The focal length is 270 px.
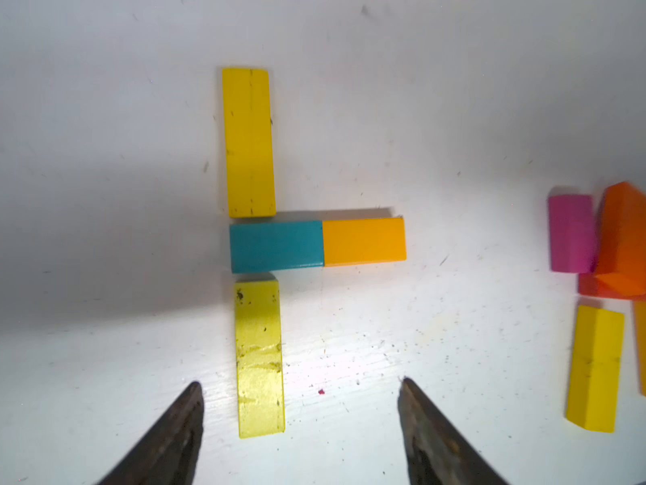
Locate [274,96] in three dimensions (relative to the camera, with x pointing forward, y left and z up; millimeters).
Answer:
(187, 35, 96)

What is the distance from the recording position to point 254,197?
0.553 feet

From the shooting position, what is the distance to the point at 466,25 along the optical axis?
0.232 metres

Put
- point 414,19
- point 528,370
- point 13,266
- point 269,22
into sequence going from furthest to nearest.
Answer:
point 528,370
point 414,19
point 269,22
point 13,266

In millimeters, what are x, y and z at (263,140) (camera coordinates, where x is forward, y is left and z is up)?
(171, 39, 61)

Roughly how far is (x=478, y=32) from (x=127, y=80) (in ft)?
0.891

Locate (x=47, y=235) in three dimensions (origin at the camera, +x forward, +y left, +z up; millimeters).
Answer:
(148, 166, 4)

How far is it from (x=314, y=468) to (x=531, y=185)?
267 millimetres

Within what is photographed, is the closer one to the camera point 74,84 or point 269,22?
point 74,84

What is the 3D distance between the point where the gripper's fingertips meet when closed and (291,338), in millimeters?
93

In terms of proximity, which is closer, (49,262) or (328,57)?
(49,262)

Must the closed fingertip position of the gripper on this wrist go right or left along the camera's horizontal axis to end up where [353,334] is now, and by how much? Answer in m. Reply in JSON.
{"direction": "right", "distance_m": 0.030}

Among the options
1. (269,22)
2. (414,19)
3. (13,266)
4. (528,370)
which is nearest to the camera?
(13,266)

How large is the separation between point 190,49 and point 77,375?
20.6 centimetres

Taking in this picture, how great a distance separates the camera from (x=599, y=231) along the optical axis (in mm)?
252

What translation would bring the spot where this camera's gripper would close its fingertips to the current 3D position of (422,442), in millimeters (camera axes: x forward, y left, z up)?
(-16, -36, -3)

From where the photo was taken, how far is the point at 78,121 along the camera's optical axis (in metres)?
0.153

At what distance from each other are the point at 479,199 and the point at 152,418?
0.276 meters

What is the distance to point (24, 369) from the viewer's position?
0.144m

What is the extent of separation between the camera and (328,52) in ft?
0.652

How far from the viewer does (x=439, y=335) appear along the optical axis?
0.218 meters

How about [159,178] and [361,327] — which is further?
[361,327]

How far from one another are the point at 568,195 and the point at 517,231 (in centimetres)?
6.1

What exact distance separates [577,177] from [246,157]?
0.284 meters

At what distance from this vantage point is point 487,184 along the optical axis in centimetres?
23.2

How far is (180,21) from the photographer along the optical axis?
171 millimetres

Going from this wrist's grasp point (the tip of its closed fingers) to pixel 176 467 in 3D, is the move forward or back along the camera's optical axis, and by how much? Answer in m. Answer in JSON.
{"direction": "back", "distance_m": 0.023}
